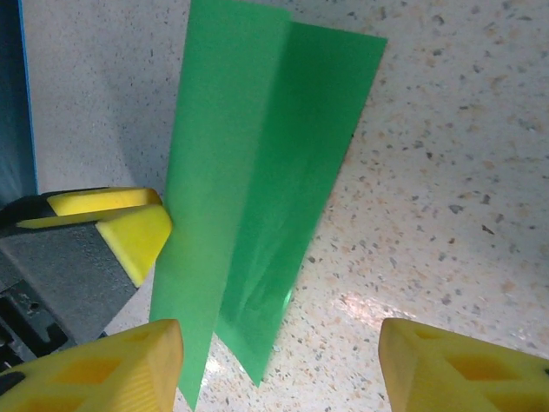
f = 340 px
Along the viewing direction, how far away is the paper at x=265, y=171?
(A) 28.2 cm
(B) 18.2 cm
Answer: B
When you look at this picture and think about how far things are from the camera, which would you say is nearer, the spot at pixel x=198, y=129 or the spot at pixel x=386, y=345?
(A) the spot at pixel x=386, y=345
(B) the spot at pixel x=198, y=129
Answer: A
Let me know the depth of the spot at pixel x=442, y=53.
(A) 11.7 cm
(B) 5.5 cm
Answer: A
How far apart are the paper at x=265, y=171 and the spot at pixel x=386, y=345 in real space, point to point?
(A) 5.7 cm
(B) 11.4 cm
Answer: B
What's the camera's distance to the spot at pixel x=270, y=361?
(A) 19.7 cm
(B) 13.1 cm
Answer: A
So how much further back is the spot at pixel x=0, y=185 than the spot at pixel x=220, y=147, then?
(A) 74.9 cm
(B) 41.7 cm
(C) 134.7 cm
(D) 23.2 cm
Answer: B
